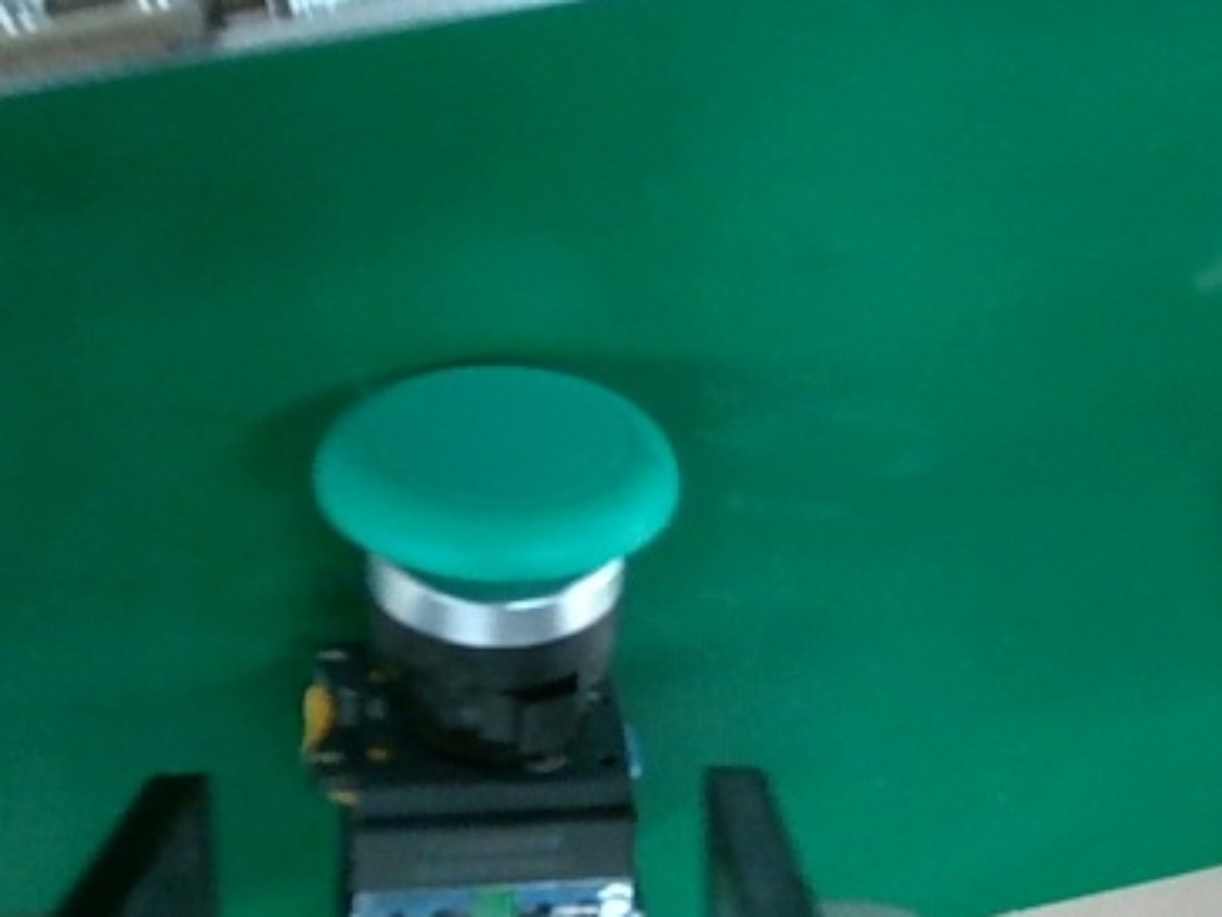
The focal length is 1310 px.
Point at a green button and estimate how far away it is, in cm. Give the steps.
Pixel: (498, 465)
Edges: (317, 475), (673, 475)
Span in the image = 673 - 317 = 356 px
Real span ≈ 4.1 cm
Depth = focal length · real span / span in the image = 1310 · 4.1 / 356 = 15.1 cm
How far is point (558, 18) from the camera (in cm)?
14.0
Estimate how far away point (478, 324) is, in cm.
15.2
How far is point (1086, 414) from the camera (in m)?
0.167
